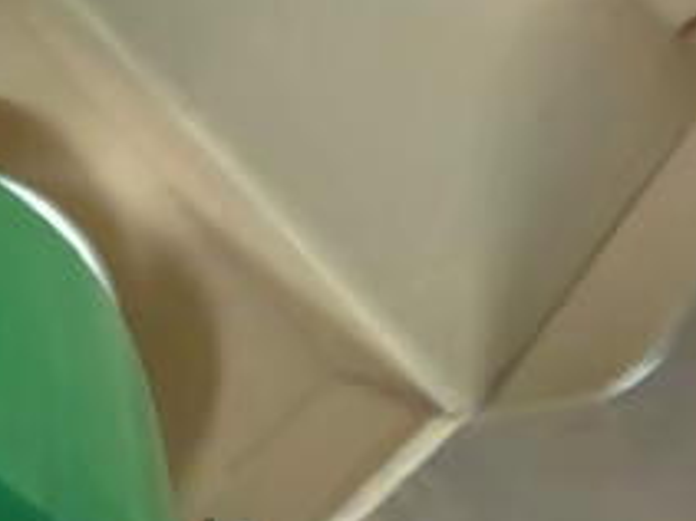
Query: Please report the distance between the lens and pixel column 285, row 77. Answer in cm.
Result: It's about 20.8 centimeters away.
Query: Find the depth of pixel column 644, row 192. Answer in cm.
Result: Roughly 24.9 centimeters.
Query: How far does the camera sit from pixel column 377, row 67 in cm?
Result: It's roughly 22.2 centimeters from the lens.
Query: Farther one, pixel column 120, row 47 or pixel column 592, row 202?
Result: pixel column 592, row 202
